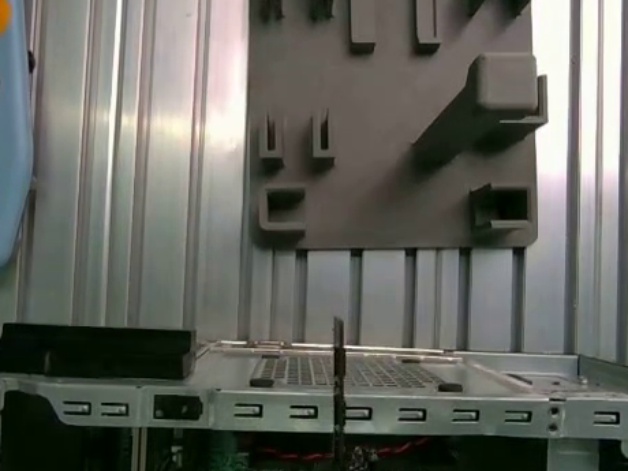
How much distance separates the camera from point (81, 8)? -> 15.7 inches
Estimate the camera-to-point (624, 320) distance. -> 15.4 inches
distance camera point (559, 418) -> 8.6 inches
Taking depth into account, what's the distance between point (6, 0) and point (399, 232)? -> 12.1 inches
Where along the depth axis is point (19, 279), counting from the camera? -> 15.0 inches
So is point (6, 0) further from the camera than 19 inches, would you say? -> no
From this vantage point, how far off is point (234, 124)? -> 15.6 inches
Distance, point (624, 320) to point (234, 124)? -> 12.5 inches
